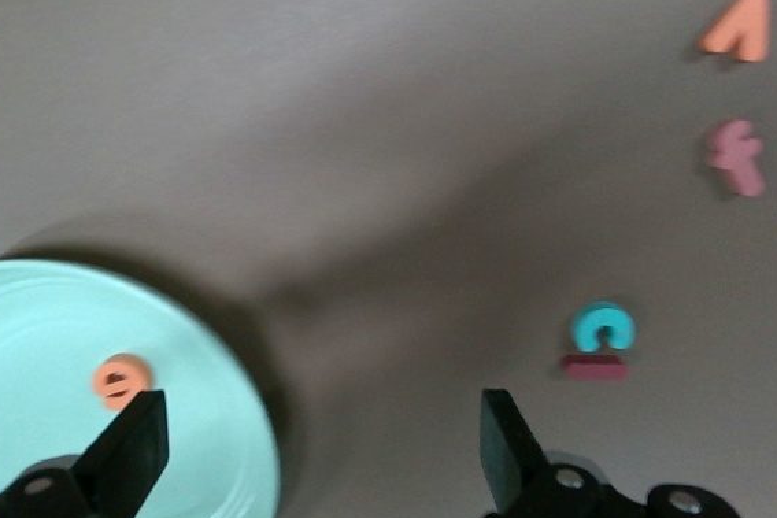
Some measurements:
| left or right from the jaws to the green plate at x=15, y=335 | left |
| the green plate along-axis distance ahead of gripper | 8.0cm |
